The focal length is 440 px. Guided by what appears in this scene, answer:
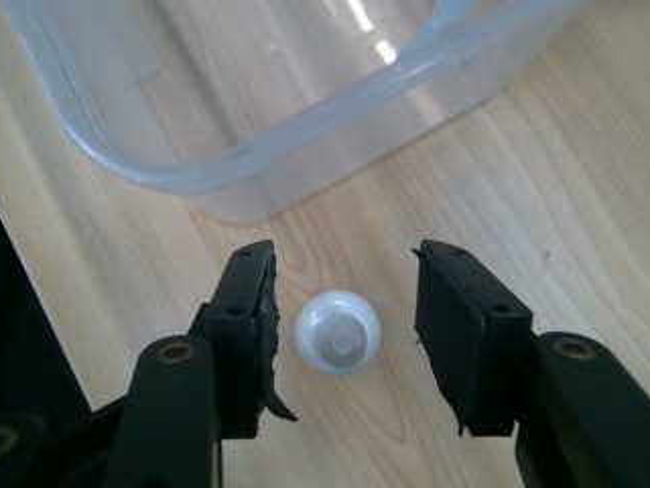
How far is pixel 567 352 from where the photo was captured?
2.66 inches

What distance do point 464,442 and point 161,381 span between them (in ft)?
0.584

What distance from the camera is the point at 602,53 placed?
0.727 ft

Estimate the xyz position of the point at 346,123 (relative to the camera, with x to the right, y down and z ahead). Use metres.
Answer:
(0.006, -0.032, 0.119)

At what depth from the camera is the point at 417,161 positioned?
21.4 cm

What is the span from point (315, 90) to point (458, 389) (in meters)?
0.172

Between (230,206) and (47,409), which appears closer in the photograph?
(230,206)

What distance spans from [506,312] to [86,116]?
0.365 ft

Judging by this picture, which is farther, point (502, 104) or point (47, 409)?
point (47, 409)

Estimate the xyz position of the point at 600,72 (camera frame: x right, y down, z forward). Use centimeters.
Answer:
(13.5, -8.5, 22.1)

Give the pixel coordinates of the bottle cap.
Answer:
[338,332]

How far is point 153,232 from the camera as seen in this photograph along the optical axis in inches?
8.17

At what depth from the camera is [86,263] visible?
0.205 m

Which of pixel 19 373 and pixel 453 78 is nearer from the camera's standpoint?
pixel 453 78

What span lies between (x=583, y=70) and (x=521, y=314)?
0.660 feet

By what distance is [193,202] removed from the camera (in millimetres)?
209

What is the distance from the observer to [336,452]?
19.9 cm

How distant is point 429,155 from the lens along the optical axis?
21.4cm
